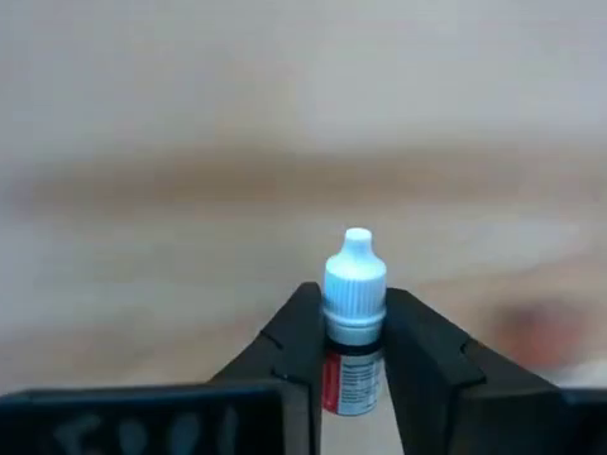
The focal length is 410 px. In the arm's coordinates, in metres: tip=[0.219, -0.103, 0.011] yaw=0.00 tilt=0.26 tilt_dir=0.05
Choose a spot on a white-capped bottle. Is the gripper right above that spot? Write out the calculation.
White-capped bottle: pixel (354, 297)
Where the gripper would land: (340, 279)
Gap right in the picture ~ -0.008 m (measured parallel to the ground, though from here the point appears right of the landing spot)
Gap up in the picture ~ 0.014 m (measured parallel to the ground, though from here the point appears below the landing spot)
Picture right, in the arm's axes = (cos(yaw), sin(yaw)) = (cos(0.00), sin(0.00)) = (1.000, 0.000)
Picture up, in the arm's axes = (-sin(yaw), cos(yaw)) = (0.000, 1.000)
Move = gap right * picture right + gap up * picture up = -0.008 * (1.000, 0.000) + 0.014 * (0.000, 1.000) = (-0.008, 0.014) m
Goal = tip + move = (0.219, -0.103) + (-0.008, 0.014) = (0.211, -0.089) m
Distance to move = sqrt((-0.008)**2 + 0.014**2) = 0.016 m
Lined up (within 0.02 m)? 0.016 < 0.02, so yes
